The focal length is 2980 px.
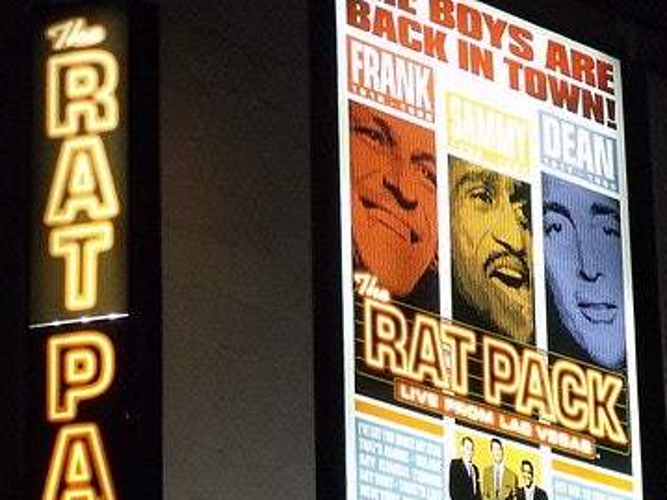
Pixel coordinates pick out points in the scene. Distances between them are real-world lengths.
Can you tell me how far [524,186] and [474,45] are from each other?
1.76 meters

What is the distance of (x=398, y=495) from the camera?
31.9 meters

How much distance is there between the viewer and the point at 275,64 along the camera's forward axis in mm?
32768

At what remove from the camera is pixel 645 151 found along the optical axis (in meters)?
36.7

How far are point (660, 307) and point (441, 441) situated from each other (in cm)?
482

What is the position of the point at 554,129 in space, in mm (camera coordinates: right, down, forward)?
(2626, -1434, 35468)

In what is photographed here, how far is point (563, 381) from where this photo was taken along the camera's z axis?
3422 cm

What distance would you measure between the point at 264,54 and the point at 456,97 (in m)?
2.78

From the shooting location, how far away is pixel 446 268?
33.4 m

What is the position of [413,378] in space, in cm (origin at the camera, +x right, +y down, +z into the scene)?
(87, 140, 3247)

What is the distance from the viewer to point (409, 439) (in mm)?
32232

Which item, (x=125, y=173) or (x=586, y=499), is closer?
(x=125, y=173)

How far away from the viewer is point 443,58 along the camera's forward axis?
1358 inches

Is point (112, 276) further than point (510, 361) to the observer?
No

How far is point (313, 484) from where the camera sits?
31.2 meters

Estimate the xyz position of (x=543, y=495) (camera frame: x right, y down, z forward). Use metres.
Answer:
(2.35, 2.75, 33.34)

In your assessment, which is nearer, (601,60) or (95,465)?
(95,465)

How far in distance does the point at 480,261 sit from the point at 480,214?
59 cm

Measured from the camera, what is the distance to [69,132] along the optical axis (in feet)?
95.7

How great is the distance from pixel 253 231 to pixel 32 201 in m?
3.40

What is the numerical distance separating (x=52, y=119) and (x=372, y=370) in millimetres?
4970
